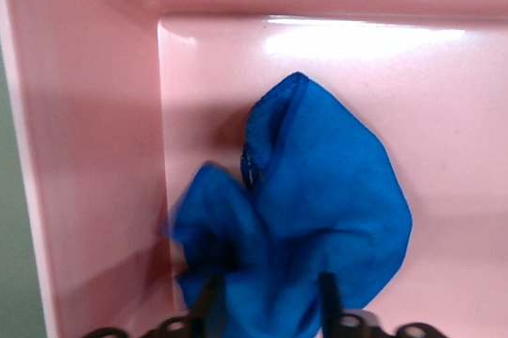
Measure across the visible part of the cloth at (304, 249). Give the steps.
Physical size ≈ 12.4 cm
Edges: (214, 164), (364, 305)
Size in pixels = √((364 - 214)² + (305 - 164)²) = 206 px
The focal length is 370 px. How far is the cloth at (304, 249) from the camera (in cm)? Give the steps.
Depth = focal length · physical size / size in pixels = 370 · 12.4 / 206 = 22.3 cm
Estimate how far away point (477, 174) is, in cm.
22.0
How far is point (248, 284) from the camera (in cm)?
18.9
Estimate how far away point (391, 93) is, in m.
0.210
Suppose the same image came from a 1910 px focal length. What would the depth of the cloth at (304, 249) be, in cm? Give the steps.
Depth = focal length · physical size / size in pixels = 1910 · 12.4 / 206 = 115.0 cm
